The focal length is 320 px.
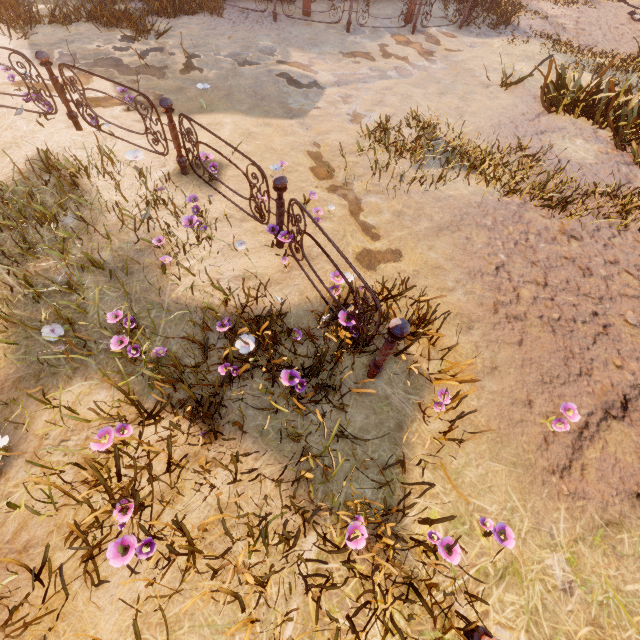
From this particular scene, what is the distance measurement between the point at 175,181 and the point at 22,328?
2624mm

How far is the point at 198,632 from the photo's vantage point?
6.90 feet

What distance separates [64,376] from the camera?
3.15 meters

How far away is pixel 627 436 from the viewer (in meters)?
3.13

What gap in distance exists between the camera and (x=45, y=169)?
440 centimetres

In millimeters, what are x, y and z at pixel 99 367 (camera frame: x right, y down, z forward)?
(-2188, 471, 3176)

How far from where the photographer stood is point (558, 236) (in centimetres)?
475

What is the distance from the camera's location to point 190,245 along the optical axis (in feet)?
12.7

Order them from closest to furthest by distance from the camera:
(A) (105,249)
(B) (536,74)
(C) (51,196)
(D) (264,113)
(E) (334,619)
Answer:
(E) (334,619)
(A) (105,249)
(C) (51,196)
(D) (264,113)
(B) (536,74)

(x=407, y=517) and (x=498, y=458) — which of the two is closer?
(x=407, y=517)

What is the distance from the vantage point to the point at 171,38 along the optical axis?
7344 mm

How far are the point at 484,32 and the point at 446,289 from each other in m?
10.9

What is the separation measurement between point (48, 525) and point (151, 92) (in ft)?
22.6

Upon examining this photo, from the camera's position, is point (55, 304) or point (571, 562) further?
point (55, 304)

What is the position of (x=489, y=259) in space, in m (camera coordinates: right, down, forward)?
(2.34, -0.84, 4.42)

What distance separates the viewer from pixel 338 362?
10.8 feet

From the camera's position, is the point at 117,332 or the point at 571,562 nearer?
the point at 571,562

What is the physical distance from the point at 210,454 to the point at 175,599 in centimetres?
94

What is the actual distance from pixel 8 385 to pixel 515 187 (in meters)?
7.26

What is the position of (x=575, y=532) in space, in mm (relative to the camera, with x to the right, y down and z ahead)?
(2107, 1752, 2639)

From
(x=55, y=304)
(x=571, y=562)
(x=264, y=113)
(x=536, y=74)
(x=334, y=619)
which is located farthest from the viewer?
(x=536, y=74)

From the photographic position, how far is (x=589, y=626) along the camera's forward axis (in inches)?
91.1

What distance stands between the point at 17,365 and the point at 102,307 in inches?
36.8
